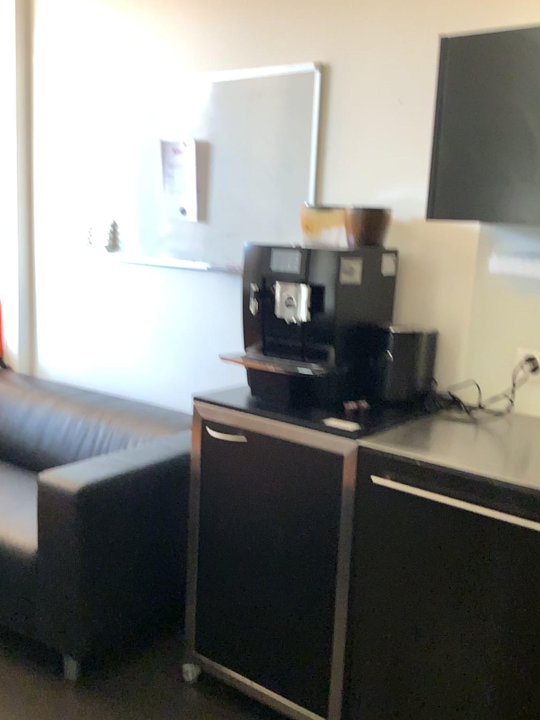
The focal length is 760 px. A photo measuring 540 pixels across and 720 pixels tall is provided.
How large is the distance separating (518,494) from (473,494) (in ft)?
0.34

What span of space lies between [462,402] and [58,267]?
2048 millimetres

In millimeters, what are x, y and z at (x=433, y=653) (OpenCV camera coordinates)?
(383, 685, 1758)

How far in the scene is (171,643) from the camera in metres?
2.48

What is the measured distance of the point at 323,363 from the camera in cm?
212

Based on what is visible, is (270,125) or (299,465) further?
(270,125)

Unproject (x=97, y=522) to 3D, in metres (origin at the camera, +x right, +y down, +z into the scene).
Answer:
(-0.51, 0.48, 2.23)

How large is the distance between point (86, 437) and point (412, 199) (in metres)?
1.55

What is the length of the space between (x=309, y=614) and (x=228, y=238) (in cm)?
140

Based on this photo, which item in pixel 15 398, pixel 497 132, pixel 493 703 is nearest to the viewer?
pixel 493 703

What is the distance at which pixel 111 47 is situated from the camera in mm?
3112

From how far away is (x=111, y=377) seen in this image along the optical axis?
333cm

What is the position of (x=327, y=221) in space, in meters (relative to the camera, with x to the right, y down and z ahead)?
(0.19, -0.46, 2.48)

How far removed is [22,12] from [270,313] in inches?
87.2

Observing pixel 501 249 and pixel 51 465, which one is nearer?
pixel 501 249

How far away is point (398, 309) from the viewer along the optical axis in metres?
2.38

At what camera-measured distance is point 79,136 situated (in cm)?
329

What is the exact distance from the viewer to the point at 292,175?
2.58 metres

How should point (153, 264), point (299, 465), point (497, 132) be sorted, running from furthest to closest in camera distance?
point (153, 264)
point (299, 465)
point (497, 132)

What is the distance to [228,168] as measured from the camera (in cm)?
276

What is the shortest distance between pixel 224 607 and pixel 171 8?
2171 millimetres

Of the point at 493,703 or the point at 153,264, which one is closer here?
the point at 493,703

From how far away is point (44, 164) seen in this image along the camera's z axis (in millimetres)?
3491
